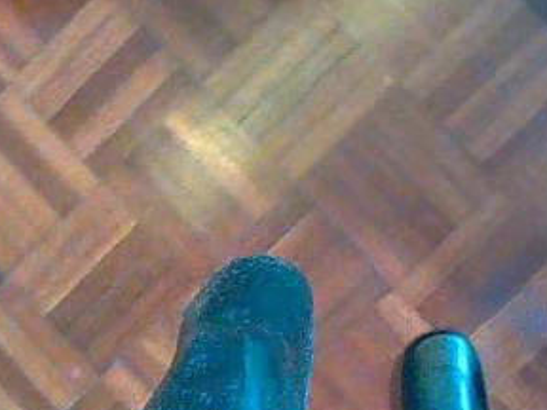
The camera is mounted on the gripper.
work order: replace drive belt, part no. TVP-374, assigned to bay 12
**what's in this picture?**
a wooden floor laid in a pattern of short strips, with two dark teal, rounded finger-like shapes poking in from the bottom edge.

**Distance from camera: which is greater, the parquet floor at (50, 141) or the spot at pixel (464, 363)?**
parquet floor at (50, 141)

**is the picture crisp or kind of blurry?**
it's kind of blurry and grainy, with fine detail smeared.

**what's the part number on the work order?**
the part number is TVP-374.

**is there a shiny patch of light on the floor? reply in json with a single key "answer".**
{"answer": "yes"}

